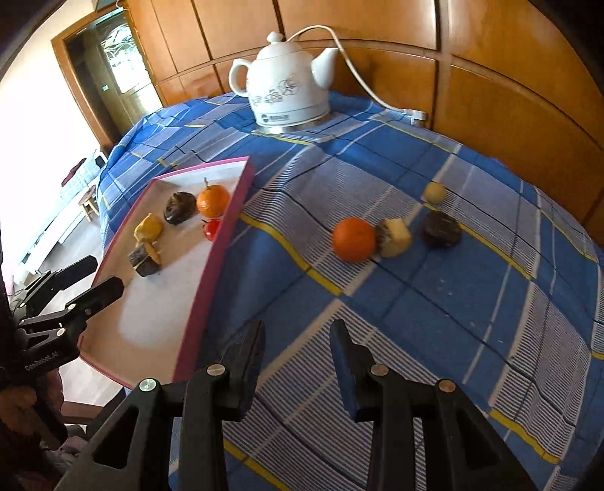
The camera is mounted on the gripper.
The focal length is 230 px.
the orange near column 353, row 239 aperture needed: 3.7 cm
sensor-to-small tan round fruit near column 435, row 193 distance: 22.6 cm
closer to camera (the red cherry tomato near column 210, row 227 vs the blue checked cloth near column 472, row 324): the blue checked cloth
